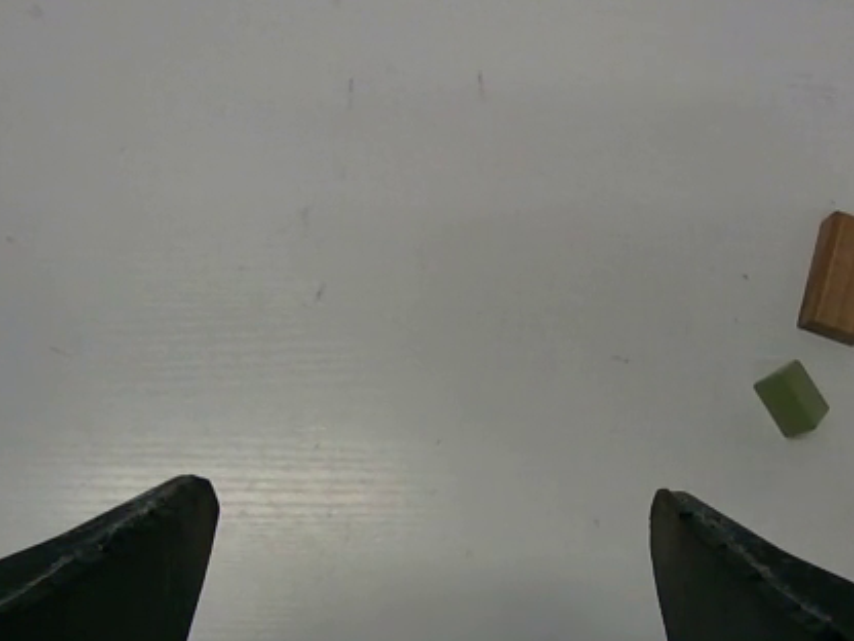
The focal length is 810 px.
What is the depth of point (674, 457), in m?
0.372
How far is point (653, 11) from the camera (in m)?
0.415
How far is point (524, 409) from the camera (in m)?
0.369
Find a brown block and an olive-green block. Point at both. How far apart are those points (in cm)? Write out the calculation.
Brown block: pixel (840, 296), depth ≈ 38.1 cm
Olive-green block: pixel (791, 395), depth ≈ 37.5 cm
Difference in the image plane ≈ 5.4 cm
Depth difference = 38.1 - 37.5 = 0.6 cm
Total distance = sqrt(difference in the image plane^2 + depth difference^2) = sqrt(5.4^2 + 0.6^2) = 5.4 cm
